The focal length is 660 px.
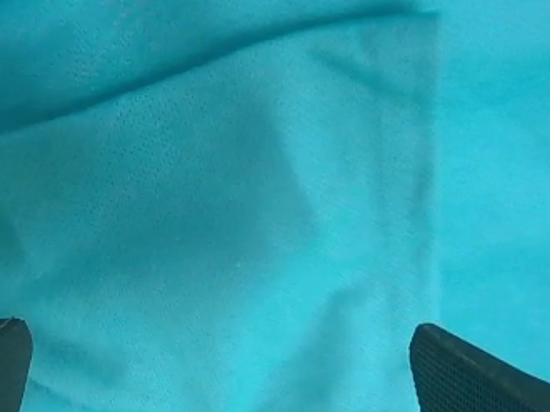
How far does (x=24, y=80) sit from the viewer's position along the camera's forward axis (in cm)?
14.0

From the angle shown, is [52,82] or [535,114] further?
[535,114]

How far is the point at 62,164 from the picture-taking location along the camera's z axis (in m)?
0.150

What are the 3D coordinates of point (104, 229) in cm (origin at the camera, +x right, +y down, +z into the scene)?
(-4.3, 0.6, 16.1)

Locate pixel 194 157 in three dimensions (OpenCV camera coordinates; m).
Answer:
(-0.020, -0.012, 0.162)

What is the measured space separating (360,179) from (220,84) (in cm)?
4.8

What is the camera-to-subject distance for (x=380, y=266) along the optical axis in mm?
196

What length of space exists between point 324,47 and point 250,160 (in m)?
0.032

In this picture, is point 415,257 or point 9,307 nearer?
point 9,307

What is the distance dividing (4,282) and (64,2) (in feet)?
0.227

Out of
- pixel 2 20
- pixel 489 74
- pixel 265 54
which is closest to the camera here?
pixel 2 20

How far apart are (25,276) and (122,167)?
37 mm

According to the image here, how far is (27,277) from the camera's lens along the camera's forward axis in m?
0.160

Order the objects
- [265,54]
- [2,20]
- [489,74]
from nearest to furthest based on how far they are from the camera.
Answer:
[2,20] → [265,54] → [489,74]

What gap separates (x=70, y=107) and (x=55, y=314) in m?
0.055

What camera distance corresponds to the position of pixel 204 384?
0.606 ft

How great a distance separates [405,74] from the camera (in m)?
0.172

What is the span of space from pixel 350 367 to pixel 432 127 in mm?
77

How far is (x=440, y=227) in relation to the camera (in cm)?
20.0

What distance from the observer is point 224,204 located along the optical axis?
0.169m

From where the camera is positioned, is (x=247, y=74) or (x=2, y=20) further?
(x=247, y=74)

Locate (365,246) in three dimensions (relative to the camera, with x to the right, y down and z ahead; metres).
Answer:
(0.026, 0.012, 0.191)

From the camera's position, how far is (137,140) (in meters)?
0.155
